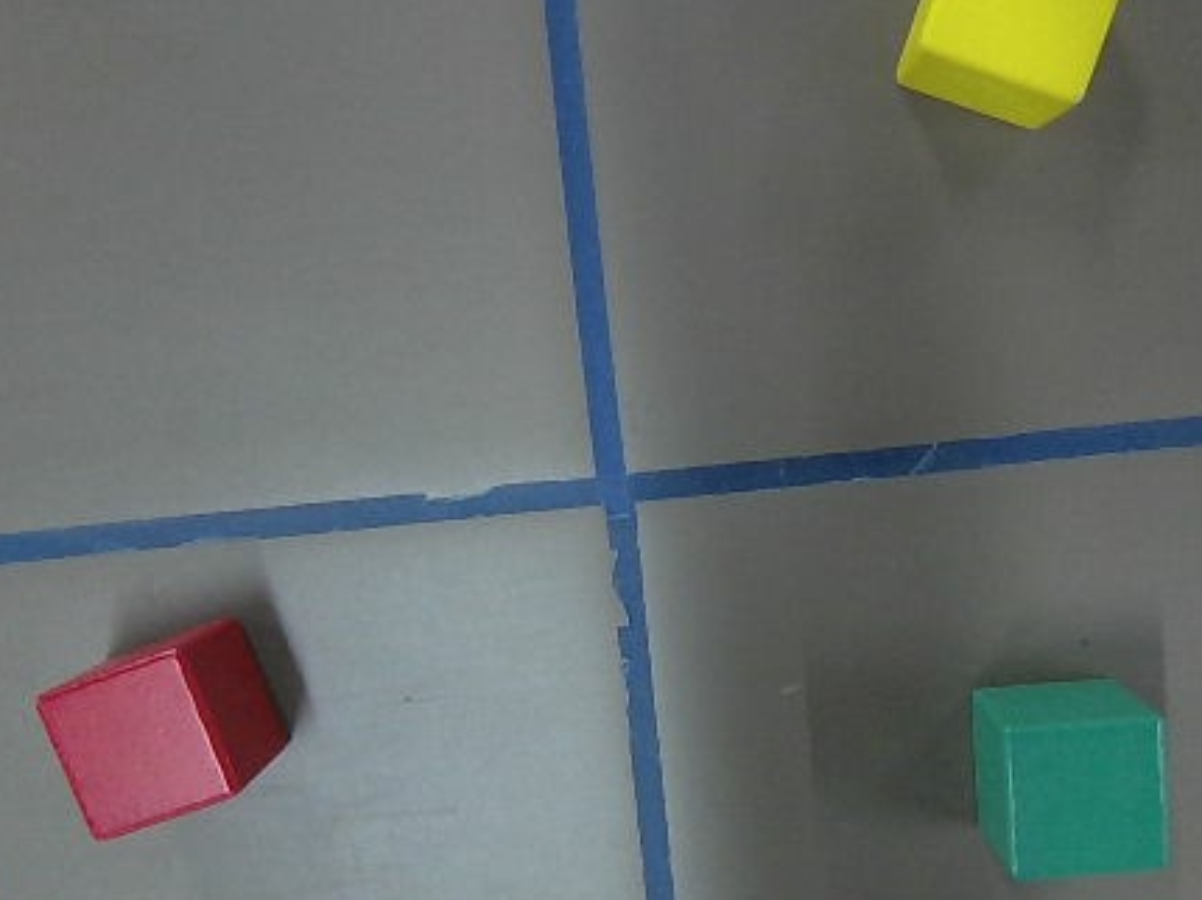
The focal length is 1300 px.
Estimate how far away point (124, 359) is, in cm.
42.7
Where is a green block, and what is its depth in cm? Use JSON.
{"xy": [1072, 756], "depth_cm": 39.6}
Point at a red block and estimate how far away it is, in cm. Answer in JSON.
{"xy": [166, 733], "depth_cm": 39.3}
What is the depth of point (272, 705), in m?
0.441
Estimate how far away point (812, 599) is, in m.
0.439
